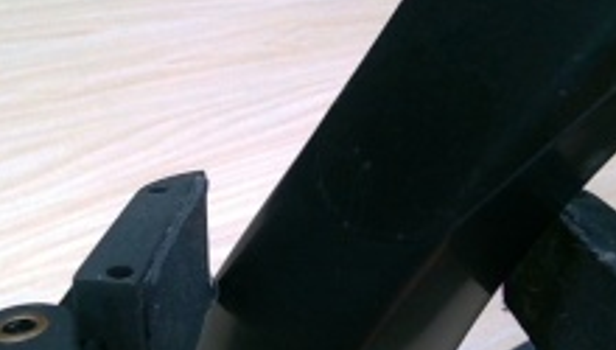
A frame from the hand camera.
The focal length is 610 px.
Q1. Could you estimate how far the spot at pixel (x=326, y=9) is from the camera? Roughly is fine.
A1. Approx. 50 cm

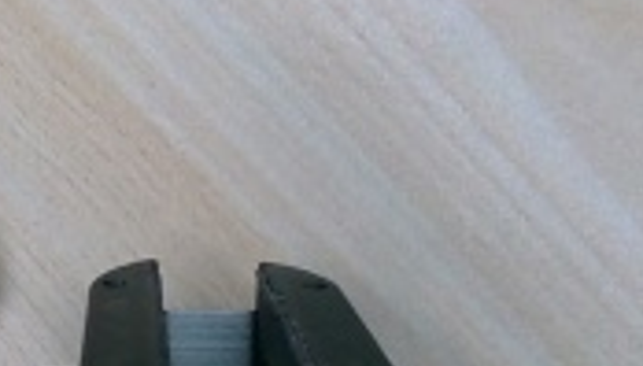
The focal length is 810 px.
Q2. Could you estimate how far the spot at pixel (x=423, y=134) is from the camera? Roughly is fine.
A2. Approx. 13 cm

